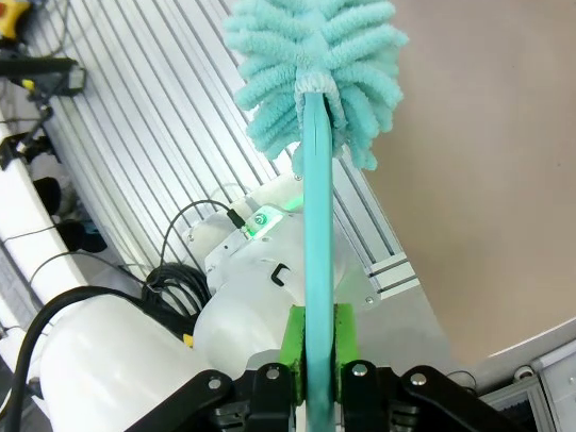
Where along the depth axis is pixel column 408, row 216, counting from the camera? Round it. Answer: 37 centimetres
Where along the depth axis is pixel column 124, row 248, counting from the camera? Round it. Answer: 67 centimetres
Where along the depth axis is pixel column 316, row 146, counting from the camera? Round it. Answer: 12 centimetres
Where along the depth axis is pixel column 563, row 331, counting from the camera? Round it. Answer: 121 centimetres
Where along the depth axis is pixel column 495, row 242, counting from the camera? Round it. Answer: 35 centimetres
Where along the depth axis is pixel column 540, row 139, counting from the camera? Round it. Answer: 31 centimetres
